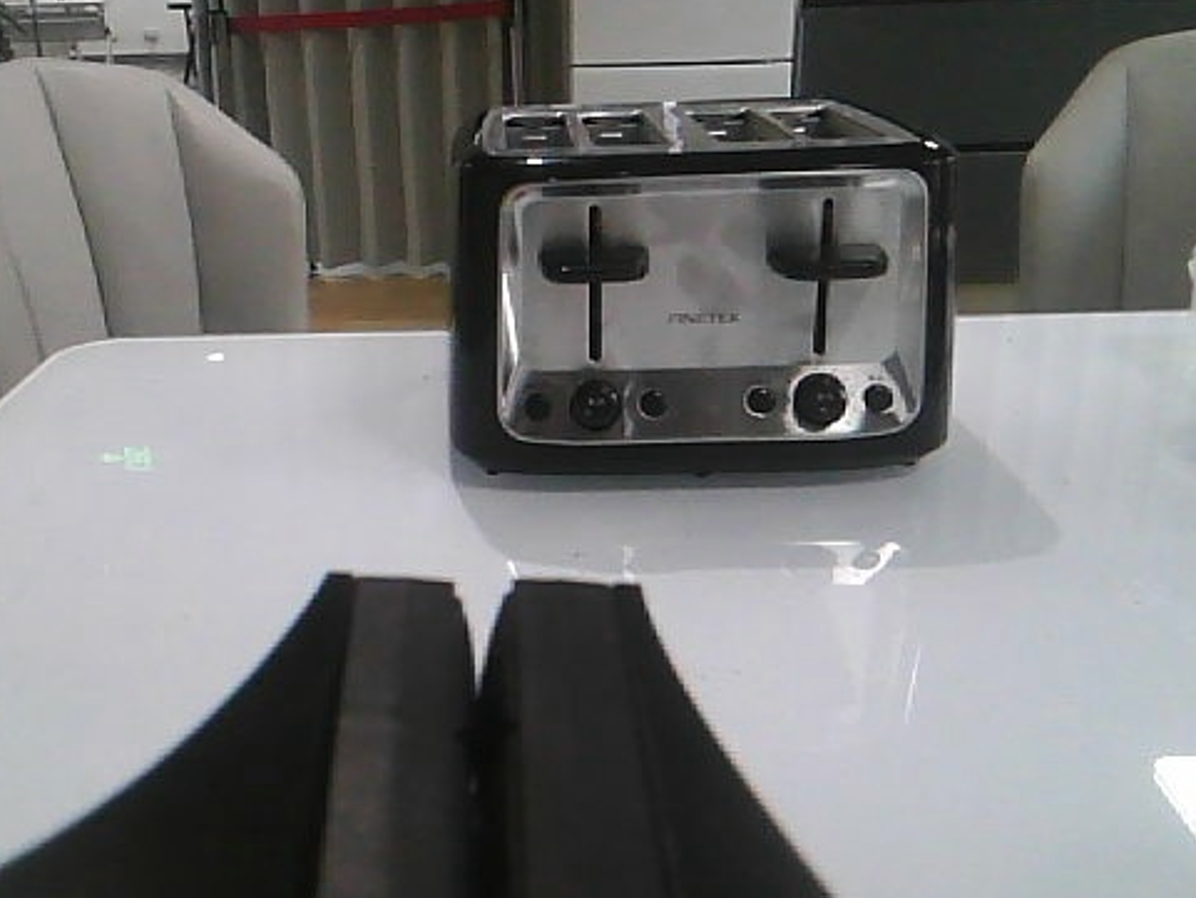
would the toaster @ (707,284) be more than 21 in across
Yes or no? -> No
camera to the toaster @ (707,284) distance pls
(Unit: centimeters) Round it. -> It's 62 cm away.
